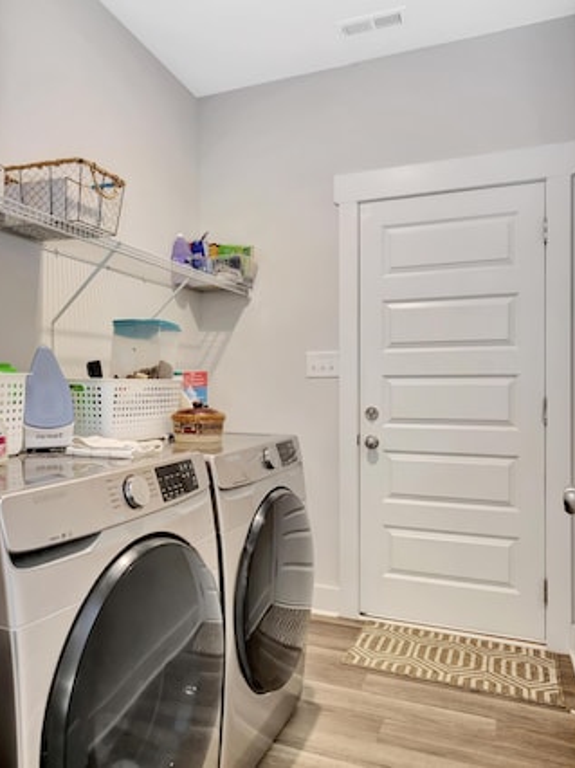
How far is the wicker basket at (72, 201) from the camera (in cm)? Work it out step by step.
Endpoints: (4, 196), (124, 196)
True span ≈ 34.0 cm
Apparent span = 124 − 4 = 120 px
Focal length ≈ 600 px
Distance = focal length × true span ÷ apparent span = 600 × 34.0 ÷ 120 = 170.0 cm
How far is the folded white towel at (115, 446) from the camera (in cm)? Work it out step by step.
Endpoints: (70, 445), (162, 450)
True span ≈ 23.2 cm
Apparent span = √((162 − 70)² + (450 − 445)²) = 92 px
Distance = focal length × true span ÷ apparent span = 600 × 23.2 ÷ 92 = 151.3 cm
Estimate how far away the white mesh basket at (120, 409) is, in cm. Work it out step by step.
Endpoints: (72, 400), (186, 400)
True span ≈ 33.0 cm
Apparent span = 186 − 72 = 114 px
Distance = focal length × true span ÷ apparent span = 600 × 33.0 ÷ 114 = 173.7 cm
